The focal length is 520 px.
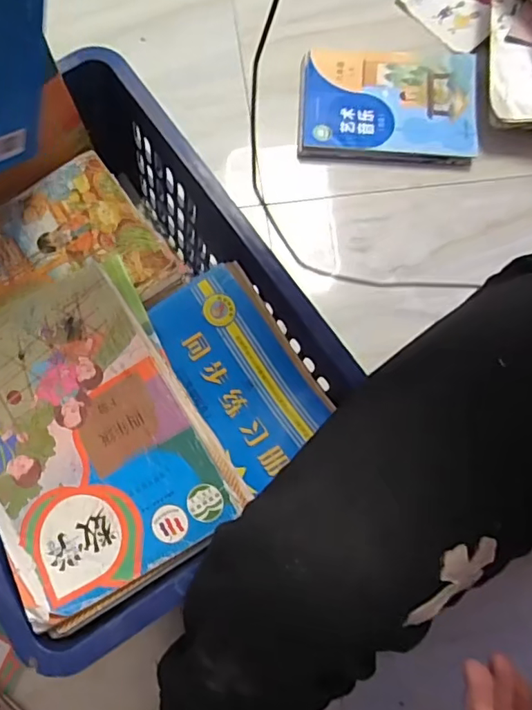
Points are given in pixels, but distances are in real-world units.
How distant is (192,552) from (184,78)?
80.5 cm

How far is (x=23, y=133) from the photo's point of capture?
460mm

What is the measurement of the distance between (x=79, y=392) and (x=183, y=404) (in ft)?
0.30

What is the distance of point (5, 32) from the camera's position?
0.38 meters

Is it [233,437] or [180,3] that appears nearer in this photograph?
[233,437]

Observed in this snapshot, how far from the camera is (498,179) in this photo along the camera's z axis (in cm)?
88.1

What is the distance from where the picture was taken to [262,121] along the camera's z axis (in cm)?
87.2

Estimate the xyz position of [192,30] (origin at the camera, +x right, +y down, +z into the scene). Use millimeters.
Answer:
(-141, -561, 906)

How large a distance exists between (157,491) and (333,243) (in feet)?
1.73

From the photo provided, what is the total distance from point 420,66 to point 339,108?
152mm

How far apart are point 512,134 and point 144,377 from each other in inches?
29.77

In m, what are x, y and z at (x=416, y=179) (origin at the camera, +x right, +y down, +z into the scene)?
(0.213, -0.267, 0.866)

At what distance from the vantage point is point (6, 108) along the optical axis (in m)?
0.43

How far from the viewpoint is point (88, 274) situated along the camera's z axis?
0.46 meters

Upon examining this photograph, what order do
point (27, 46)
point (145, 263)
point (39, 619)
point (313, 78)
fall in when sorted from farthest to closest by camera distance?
1. point (313, 78)
2. point (145, 263)
3. point (27, 46)
4. point (39, 619)

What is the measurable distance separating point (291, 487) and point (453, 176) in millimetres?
695

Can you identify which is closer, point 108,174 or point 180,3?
point 108,174

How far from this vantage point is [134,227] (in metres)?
0.52

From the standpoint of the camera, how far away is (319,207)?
2.759 feet

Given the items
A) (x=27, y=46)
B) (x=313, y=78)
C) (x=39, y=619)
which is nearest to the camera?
(x=39, y=619)

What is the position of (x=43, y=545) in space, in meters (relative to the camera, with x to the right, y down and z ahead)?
(-0.185, 0.156, 0.393)

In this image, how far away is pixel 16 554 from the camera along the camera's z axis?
0.39 metres

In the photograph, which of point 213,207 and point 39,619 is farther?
point 213,207
